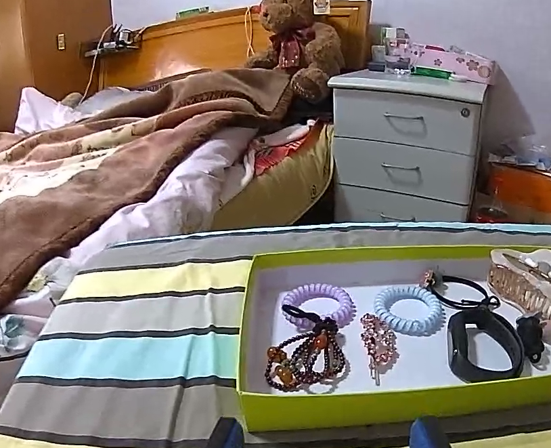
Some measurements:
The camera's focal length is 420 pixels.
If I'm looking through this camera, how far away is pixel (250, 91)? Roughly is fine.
Close to 118 cm.
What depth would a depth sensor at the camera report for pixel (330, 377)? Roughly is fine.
25 cm or so.
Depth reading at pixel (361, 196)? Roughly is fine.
Roughly 116 cm.
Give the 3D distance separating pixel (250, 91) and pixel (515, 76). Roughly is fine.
~87 cm
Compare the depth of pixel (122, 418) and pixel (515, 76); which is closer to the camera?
Pixel (122, 418), it seems.
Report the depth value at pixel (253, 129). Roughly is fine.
107 cm or so.
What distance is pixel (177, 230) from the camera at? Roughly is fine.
It's 67 cm away.
